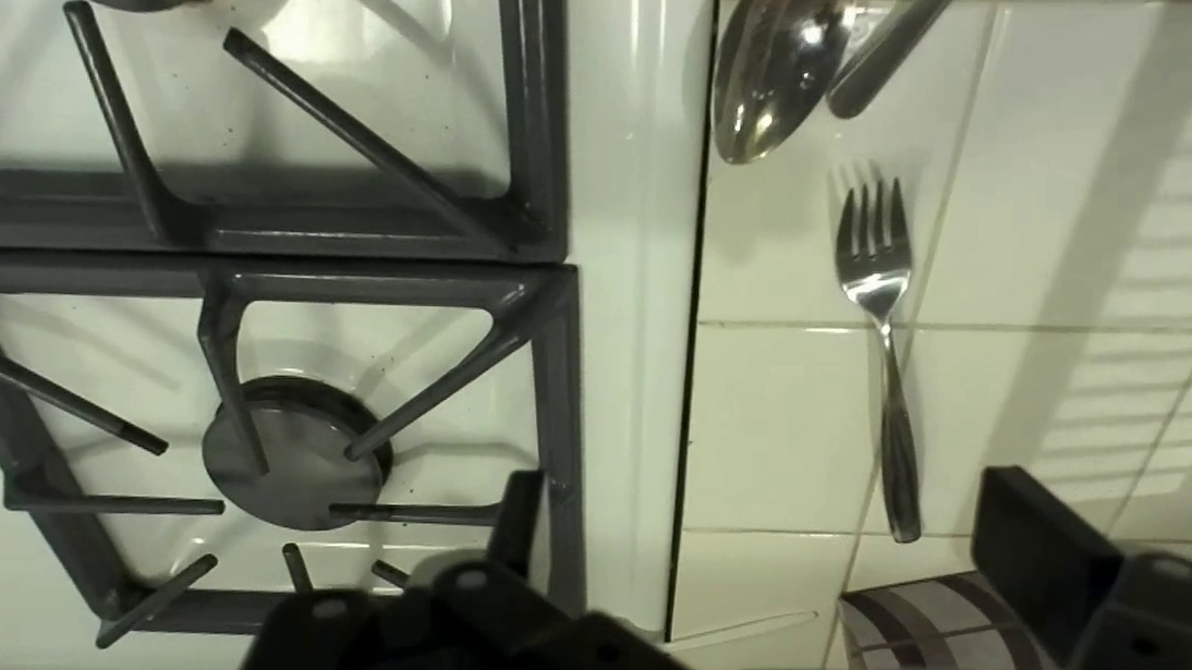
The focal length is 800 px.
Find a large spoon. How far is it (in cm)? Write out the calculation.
Pixel: (783, 41)
Opposite edges: (717, 71), (829, 87)
Apparent size = √((829 − 717)² + (87 − 71)²) = 113 px
Actual size ≈ 3.4 cm
Distance from the camera = focal length × actual size / apparent size = 800 × 3.4 / 113 = 24.1 cm
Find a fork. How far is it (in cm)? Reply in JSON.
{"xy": [871, 246], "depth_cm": 27.5}
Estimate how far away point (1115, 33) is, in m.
0.234
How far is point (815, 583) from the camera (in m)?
0.390
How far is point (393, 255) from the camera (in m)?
0.291
